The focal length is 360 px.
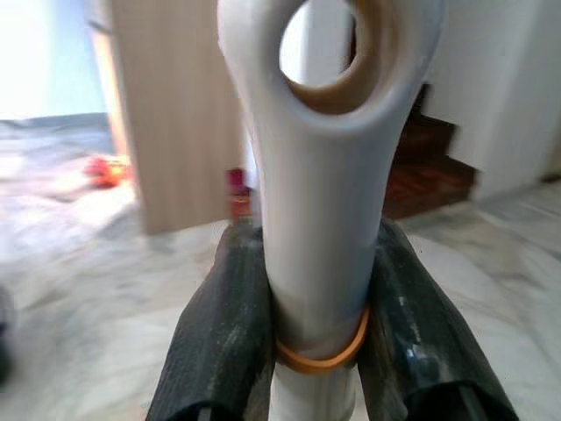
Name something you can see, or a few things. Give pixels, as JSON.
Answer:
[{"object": "long pale handle", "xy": [320, 219]}]

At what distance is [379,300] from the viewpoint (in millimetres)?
64

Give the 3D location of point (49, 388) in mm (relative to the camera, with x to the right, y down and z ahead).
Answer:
(-597, 455, 905)

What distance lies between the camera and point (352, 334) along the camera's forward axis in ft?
0.224

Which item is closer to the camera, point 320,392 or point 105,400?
point 320,392

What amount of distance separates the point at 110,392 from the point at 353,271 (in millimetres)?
1056

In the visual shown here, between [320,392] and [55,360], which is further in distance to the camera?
[55,360]

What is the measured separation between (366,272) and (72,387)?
3.619 feet

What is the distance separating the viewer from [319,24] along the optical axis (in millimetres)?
964

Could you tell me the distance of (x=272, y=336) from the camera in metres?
0.063

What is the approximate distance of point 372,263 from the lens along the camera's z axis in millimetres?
69

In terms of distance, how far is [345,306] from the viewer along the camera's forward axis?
0.064 metres

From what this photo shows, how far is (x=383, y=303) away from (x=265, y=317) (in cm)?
2.1

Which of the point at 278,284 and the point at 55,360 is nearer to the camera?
the point at 278,284

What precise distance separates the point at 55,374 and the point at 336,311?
1140 mm

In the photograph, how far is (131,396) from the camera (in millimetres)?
895

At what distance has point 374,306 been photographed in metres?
0.065

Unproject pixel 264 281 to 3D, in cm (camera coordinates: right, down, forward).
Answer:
(-0.4, 1.3, 6.6)
